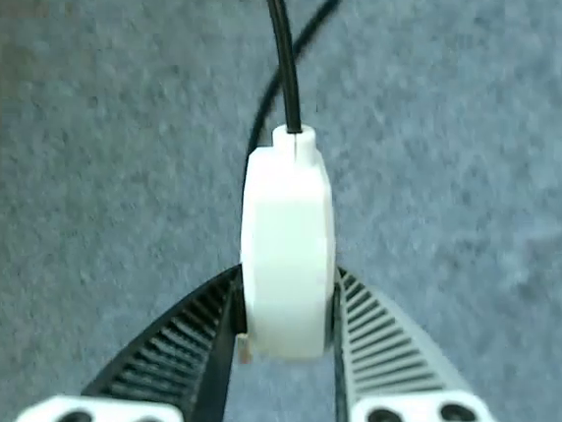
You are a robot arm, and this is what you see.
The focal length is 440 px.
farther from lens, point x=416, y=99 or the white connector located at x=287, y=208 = point x=416, y=99
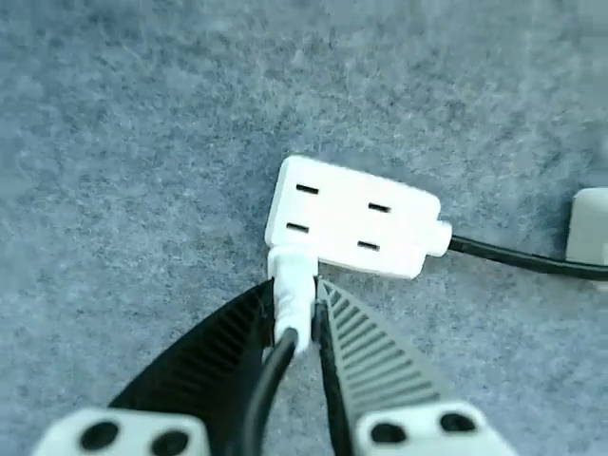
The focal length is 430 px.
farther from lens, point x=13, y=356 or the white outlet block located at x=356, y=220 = point x=13, y=356
